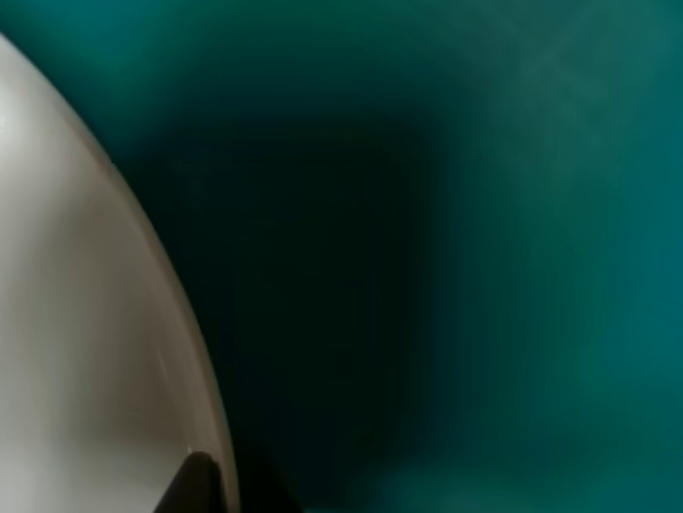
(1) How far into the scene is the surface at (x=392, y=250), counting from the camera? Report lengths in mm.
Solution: approximately 91 mm
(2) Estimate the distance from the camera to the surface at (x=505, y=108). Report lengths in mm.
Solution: approximately 88 mm
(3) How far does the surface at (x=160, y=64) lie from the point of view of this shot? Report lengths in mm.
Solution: approximately 87 mm
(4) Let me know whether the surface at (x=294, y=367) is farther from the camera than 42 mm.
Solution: yes
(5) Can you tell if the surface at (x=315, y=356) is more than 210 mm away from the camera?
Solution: no
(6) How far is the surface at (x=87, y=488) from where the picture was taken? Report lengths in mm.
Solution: approximately 97 mm
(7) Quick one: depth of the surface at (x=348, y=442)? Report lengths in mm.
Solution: approximately 96 mm
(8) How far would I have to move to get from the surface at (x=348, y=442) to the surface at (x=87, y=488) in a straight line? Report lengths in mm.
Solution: approximately 44 mm
